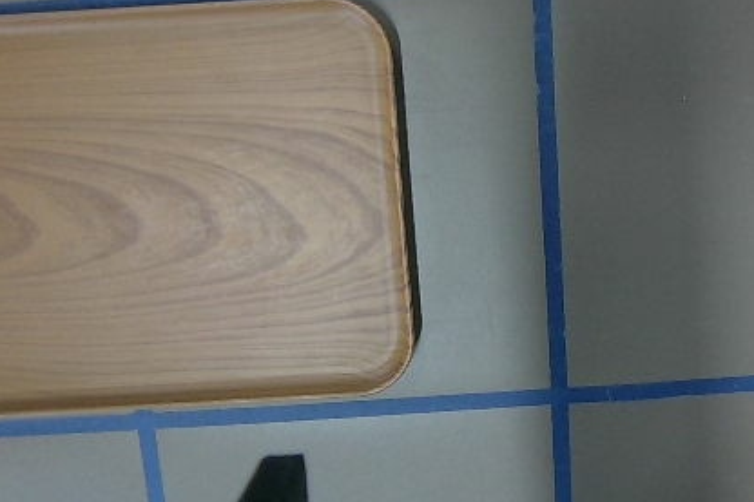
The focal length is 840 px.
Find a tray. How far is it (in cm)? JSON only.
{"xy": [158, 214], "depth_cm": 46.4}
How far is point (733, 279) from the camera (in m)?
0.477
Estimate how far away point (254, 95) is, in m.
0.452
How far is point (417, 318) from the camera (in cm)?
47.7
